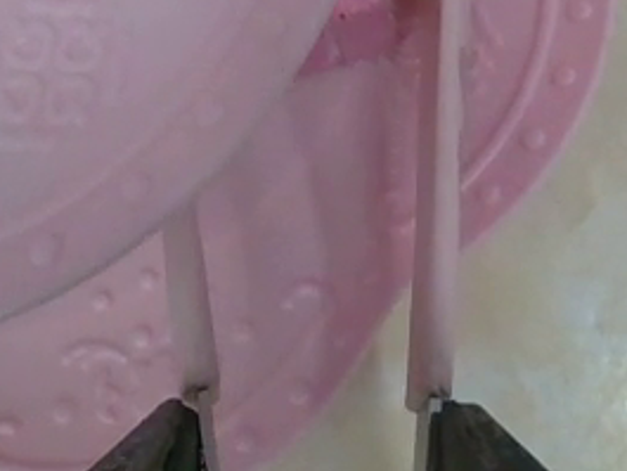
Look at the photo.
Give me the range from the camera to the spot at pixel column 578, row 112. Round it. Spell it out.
Twenty centimetres
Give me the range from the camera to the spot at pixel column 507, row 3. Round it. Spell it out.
Nineteen centimetres
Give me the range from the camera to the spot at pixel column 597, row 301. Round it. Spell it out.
Twenty centimetres
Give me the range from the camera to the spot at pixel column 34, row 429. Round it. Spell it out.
Twenty centimetres
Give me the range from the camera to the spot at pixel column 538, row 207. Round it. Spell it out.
Twenty centimetres
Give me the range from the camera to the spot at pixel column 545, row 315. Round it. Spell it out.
Twenty centimetres
